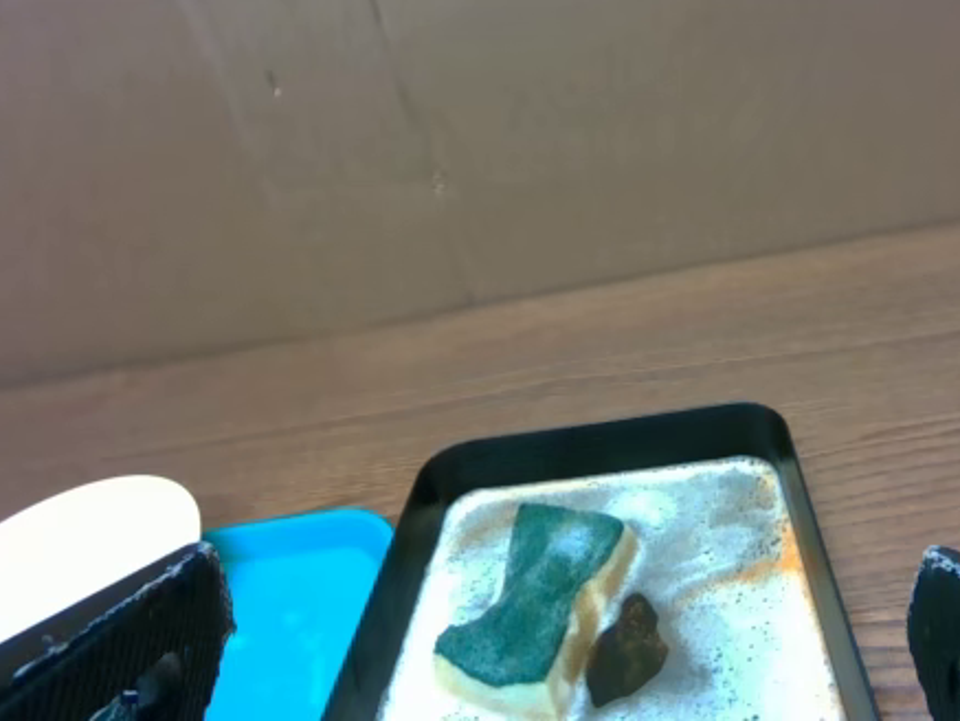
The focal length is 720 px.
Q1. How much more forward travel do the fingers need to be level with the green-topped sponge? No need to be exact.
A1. 12 cm.

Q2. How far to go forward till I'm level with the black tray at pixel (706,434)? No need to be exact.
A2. 24 cm.

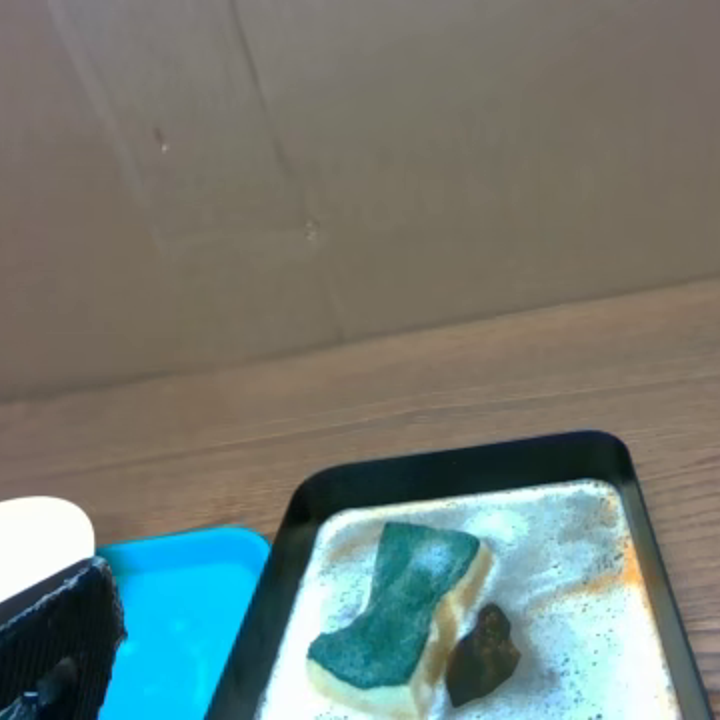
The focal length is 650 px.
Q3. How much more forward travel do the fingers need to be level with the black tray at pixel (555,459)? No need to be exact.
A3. 24 cm.

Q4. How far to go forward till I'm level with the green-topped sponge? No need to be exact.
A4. 12 cm.

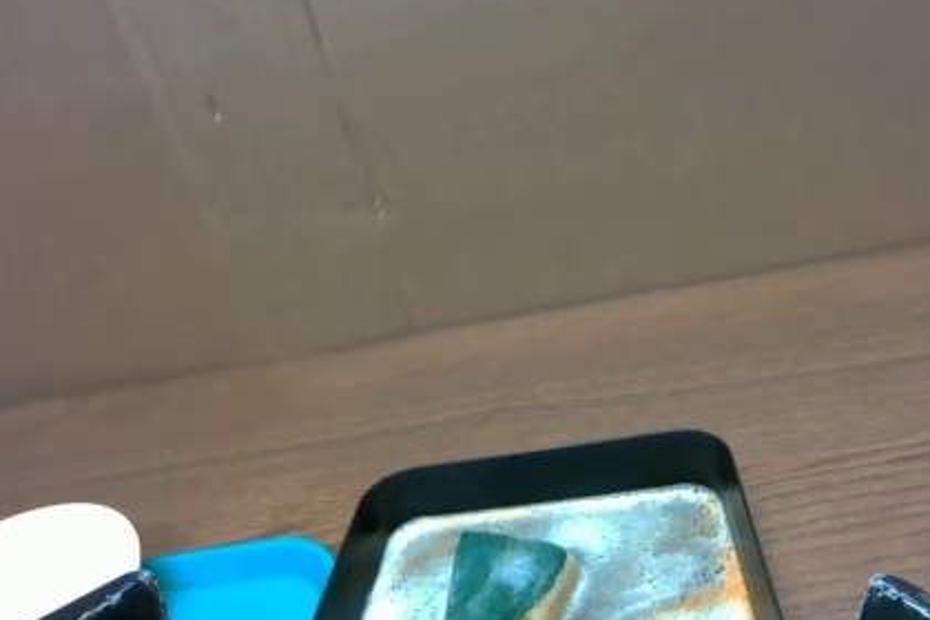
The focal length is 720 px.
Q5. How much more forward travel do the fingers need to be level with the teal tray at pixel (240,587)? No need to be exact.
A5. 23 cm.

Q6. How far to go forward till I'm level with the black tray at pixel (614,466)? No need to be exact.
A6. 24 cm.

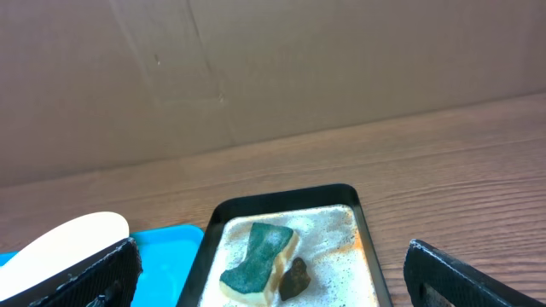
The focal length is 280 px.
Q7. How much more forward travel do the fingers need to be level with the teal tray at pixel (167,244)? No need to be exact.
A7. 23 cm.

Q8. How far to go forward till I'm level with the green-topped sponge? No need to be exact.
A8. 12 cm.

